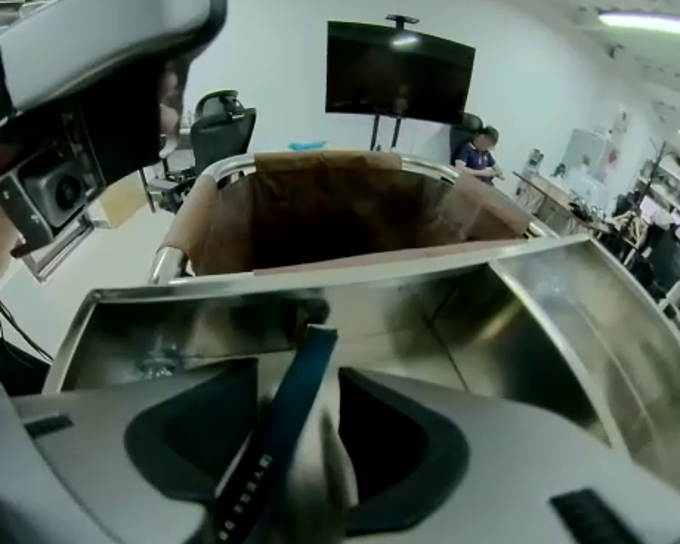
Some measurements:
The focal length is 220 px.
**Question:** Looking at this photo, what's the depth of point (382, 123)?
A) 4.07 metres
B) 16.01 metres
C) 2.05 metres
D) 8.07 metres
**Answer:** C

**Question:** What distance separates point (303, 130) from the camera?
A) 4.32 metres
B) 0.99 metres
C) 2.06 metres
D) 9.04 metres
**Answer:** C

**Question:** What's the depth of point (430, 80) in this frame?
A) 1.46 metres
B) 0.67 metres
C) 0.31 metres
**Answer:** A

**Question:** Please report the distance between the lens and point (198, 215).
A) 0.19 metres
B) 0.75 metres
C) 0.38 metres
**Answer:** A

